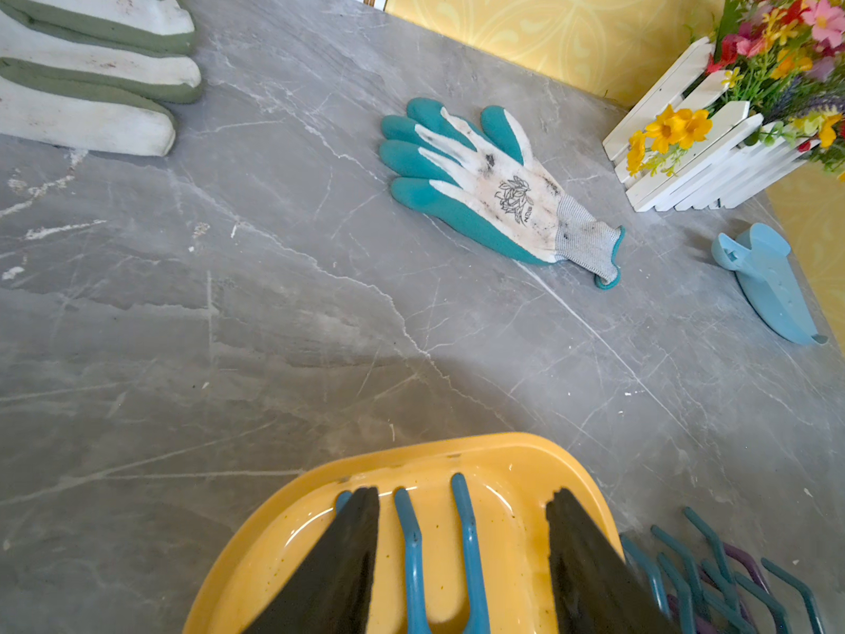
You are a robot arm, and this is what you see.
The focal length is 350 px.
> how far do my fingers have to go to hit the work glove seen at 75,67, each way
Left 21.6 cm; up 11.1 cm; forward 17.4 cm.
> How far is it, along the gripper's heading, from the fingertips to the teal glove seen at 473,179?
23.0 cm.
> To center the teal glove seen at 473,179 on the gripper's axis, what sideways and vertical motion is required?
Right 1.3 cm; up 4.6 cm.
